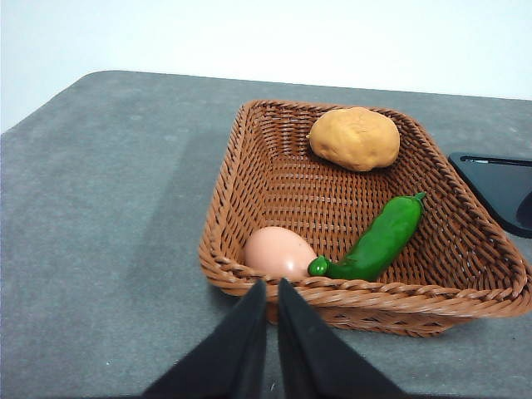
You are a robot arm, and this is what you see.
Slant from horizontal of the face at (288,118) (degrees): 75
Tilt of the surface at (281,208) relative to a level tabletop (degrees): 2
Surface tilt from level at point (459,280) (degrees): 67
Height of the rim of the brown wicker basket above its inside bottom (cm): 5.6
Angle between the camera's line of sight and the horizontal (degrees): 34
